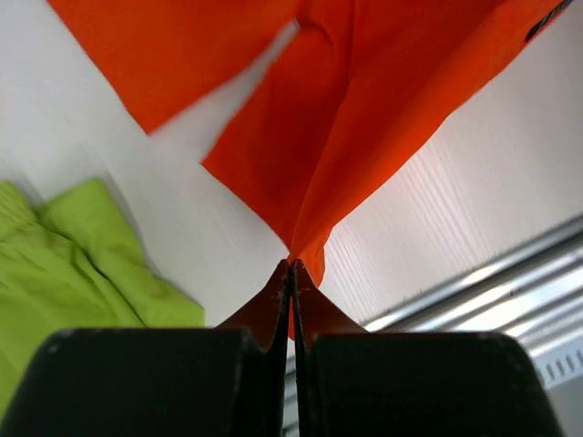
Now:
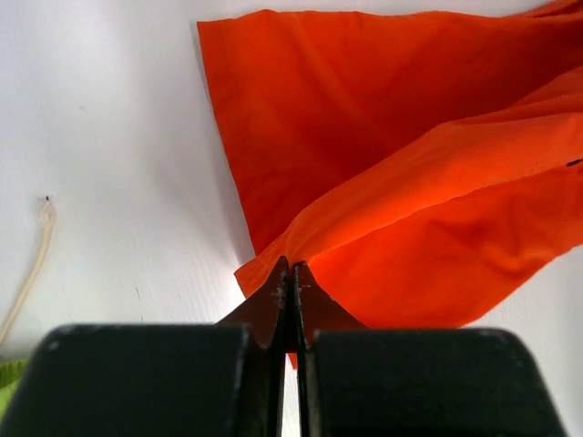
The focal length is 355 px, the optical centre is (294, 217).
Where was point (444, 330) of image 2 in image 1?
on the gripper
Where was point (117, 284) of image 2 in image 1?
[43, 108]
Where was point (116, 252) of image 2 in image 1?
[33, 81]
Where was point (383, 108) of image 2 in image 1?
out of view
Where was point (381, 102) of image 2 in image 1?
out of view
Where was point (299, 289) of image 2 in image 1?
on the gripper
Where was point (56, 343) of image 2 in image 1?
on the gripper
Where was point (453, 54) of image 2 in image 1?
out of view
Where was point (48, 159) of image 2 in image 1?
out of view
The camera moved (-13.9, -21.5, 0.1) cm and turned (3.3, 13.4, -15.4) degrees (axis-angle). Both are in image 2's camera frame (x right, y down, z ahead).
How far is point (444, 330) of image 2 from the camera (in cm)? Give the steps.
Same point in image 1: it moves with the camera, so can't triangulate
Depth ≈ 3.4 cm
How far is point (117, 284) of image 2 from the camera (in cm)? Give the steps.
Same point in image 1: (43, 108)
Lens distortion: small
Corrected for the turn = (43, 108) rotated by (-3.3, -13.4, 15.4) degrees = (-52, 23)
Shift in y = 23 - 284 = -261 px
Pixels from centre = 23 - 217 = -194 px
Depth = (focal length × move down - pixels from centre × move ahead) / shift = (355 × (-21.5) - (-194) × 0.1) / (-261) = (-7632.5 - (-19.4)) / (-261) = -7613.1 / (-261) = 29.2 cm
